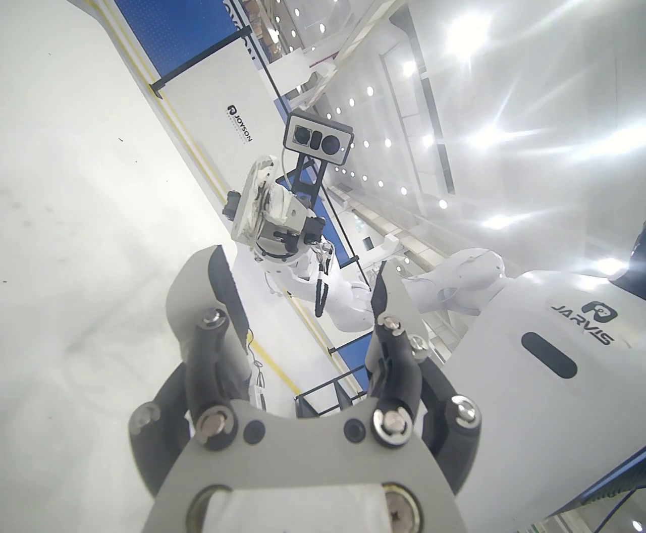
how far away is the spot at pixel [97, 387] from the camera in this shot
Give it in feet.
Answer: It's about 0.6 ft away.
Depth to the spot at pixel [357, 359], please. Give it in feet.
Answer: Depth: 14.8 ft.
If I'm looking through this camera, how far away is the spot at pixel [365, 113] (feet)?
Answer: Maybe 19.0 ft.
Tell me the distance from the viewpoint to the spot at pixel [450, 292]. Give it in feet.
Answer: It's about 1.6 ft away.
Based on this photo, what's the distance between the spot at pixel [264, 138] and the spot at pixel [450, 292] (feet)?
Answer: I'd say 9.4 ft.
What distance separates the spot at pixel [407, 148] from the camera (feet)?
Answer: 17.1 ft, roughly.
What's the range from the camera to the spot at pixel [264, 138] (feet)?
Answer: Roughly 9.0 ft from the viewpoint.
